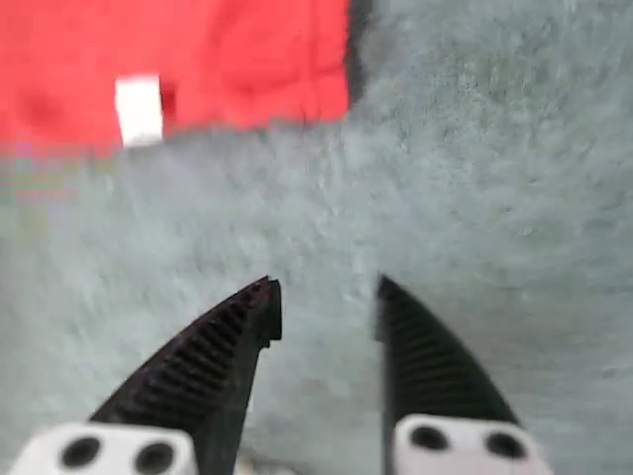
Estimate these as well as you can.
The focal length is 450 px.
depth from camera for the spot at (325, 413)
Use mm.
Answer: 234
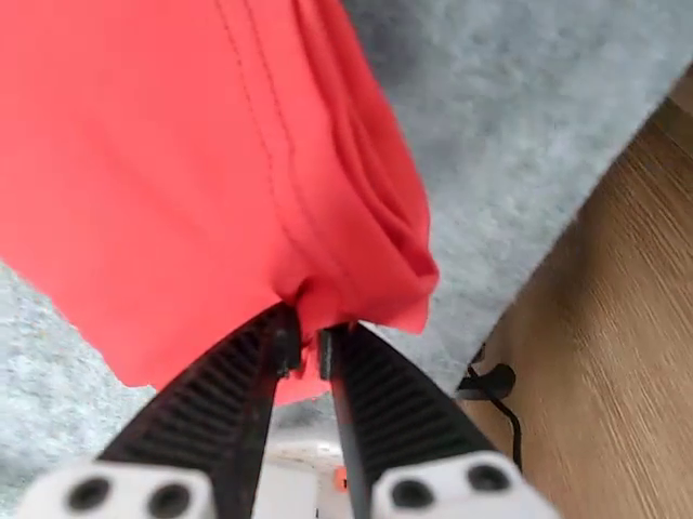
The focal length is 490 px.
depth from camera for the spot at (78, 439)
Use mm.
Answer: 294
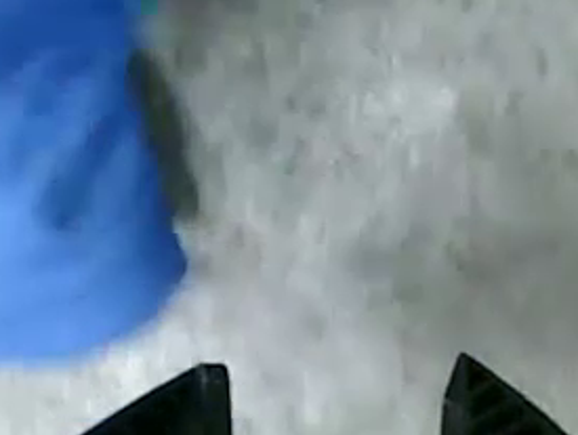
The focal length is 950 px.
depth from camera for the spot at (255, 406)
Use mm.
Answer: 159
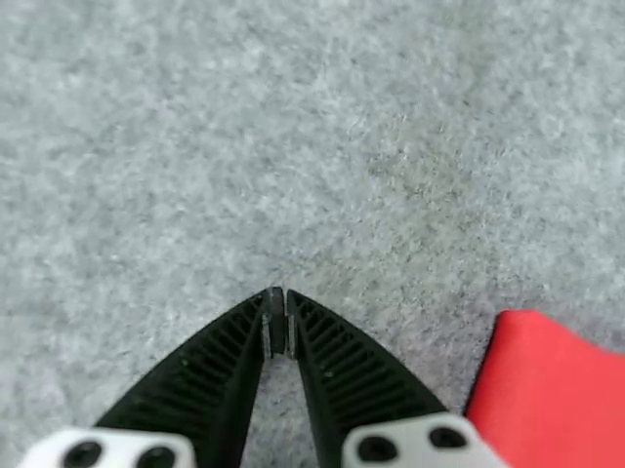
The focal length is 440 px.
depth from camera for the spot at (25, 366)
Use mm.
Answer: 117
